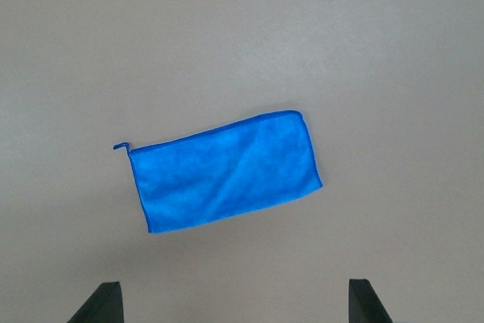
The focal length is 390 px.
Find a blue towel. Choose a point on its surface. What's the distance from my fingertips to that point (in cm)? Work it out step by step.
Where the fingertips would meet: at (236, 287), depth ~ 16.4 cm
Blue towel: at (249, 165), depth ~ 63.7 cm
Forward = object depth - fingertip depth = 63.7 - 16.4 = 47.3 cm
Right of the fingertips ~ -0.9 cm
Down from the fingertips ~ -3.0 cm
Straight-line distance = sqrt(forward**2 + right**2 + down**2) = sqrt(47.3**2 + (-0.9)**2 + (-3.0)**2) = 47.4 cm
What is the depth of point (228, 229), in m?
0.65
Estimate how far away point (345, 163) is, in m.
0.64
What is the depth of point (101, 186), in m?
0.64
